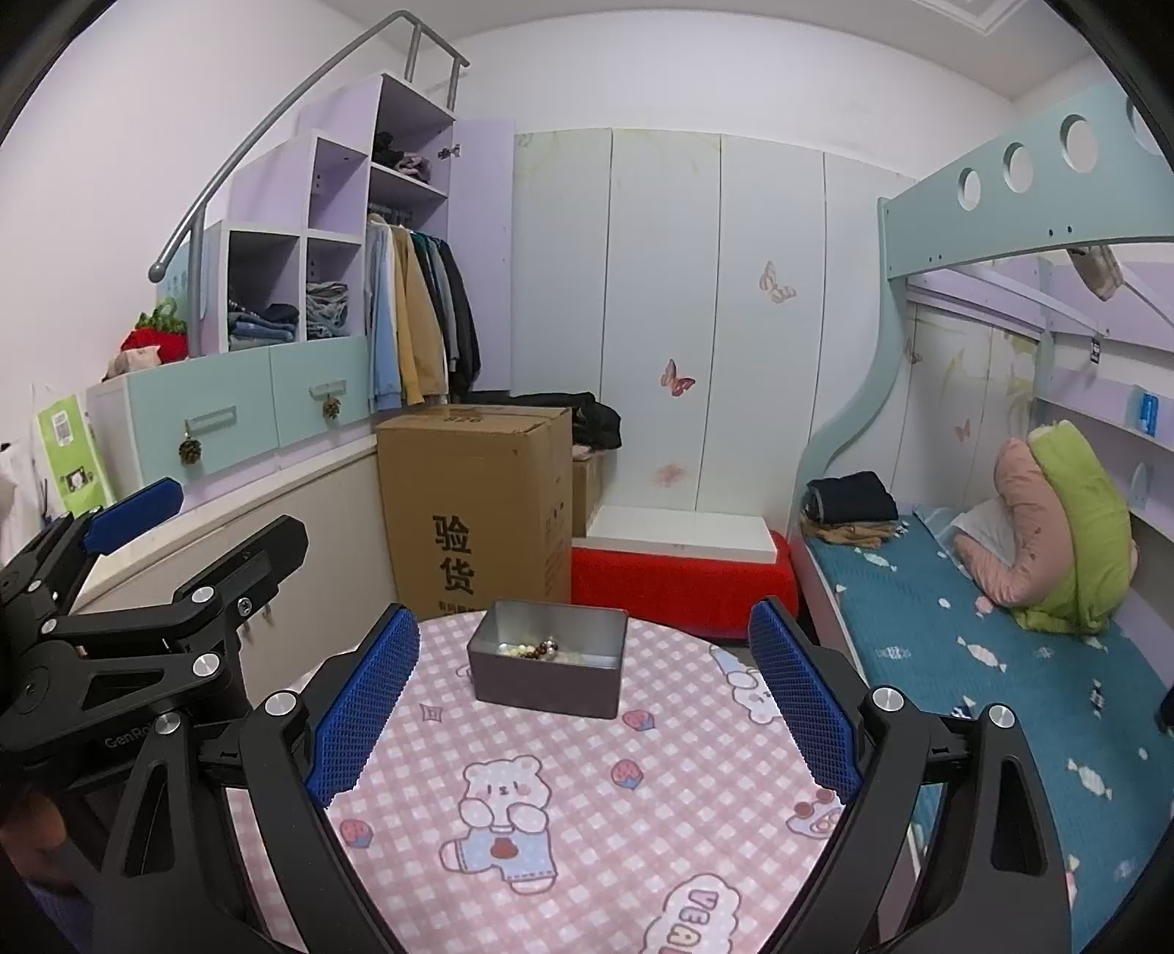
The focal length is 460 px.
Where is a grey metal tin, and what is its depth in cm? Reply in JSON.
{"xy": [547, 687], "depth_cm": 39.2}
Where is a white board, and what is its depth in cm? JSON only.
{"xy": [680, 533], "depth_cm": 154.8}
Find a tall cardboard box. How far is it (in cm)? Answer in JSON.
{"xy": [481, 499], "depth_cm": 107.0}
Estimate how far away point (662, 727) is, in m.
0.385
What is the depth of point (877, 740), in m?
0.061
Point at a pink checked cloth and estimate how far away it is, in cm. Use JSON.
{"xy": [588, 823], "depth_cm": 28.5}
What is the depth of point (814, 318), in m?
1.398
